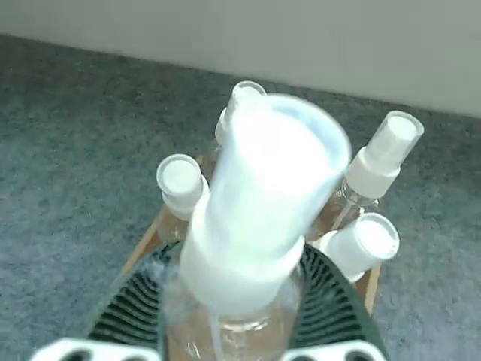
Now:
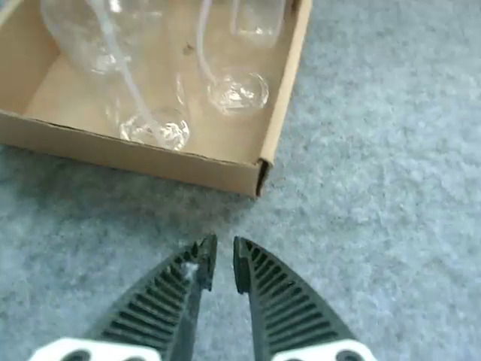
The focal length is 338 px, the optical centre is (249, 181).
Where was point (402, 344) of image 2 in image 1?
out of view
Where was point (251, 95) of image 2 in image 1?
hidden
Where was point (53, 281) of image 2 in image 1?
out of view
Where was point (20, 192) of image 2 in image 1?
out of view
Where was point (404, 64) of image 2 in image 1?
[452, 327]
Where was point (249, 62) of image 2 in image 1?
hidden
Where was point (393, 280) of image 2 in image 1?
out of view
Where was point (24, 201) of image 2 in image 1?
out of view
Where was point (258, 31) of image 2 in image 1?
hidden
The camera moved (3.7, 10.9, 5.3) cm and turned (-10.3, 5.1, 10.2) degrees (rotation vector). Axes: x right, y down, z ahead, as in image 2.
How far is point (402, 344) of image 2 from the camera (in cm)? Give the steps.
Match in image 1: out of view, so can't triangulate
Depth by eye ≈ 14.7 cm
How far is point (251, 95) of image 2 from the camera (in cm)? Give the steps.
Match in image 1: hidden, so can't triangulate
Depth by eye ≈ 20.2 cm
